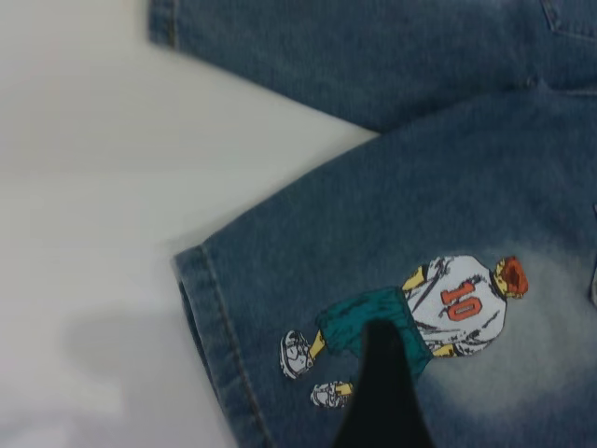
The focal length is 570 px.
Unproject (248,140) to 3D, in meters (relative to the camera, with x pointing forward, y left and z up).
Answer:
(0.339, 0.033, 0.053)

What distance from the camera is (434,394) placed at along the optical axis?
31.6 cm

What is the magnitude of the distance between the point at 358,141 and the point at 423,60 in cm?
6.4

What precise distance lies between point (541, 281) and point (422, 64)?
0.487 ft

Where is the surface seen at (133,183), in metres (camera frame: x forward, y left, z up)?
(0.317, 0.094, 0.026)

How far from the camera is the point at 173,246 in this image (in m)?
0.314

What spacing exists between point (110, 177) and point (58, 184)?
0.087 ft

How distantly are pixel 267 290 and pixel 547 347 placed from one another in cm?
16.6

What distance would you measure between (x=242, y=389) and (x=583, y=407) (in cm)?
19.5

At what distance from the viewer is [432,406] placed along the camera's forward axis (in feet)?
1.032

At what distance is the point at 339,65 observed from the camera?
0.340m

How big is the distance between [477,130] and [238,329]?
0.617ft

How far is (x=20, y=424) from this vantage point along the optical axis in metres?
0.278

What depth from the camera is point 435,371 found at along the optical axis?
318 mm

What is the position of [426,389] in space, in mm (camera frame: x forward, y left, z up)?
(316, -67, -88)

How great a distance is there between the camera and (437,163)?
1.127ft

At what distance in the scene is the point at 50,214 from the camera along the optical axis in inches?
11.95

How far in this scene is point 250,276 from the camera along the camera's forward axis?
1.006 feet
